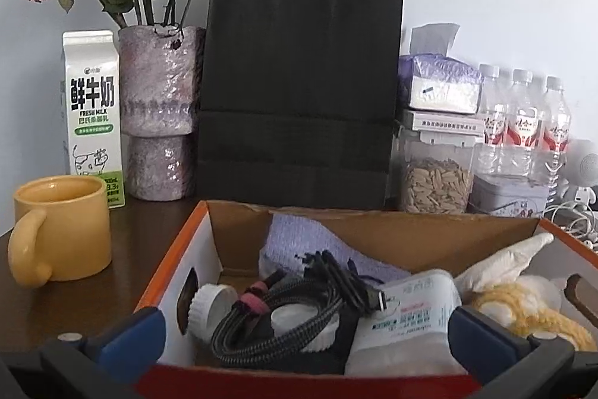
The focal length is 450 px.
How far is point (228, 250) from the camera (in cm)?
39.4
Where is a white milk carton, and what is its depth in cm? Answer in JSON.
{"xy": [92, 113], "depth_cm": 50.3}
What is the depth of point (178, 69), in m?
0.542
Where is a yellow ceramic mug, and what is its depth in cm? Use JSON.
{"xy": [64, 229], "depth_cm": 34.2}
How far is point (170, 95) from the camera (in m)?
0.548
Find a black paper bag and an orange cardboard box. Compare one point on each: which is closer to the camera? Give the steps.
Black paper bag: pixel (302, 84), depth ≈ 55.4 cm
Orange cardboard box: pixel (305, 390), depth ≈ 17.0 cm
Depths: 17.0 < 55.4
Closer to the camera: orange cardboard box
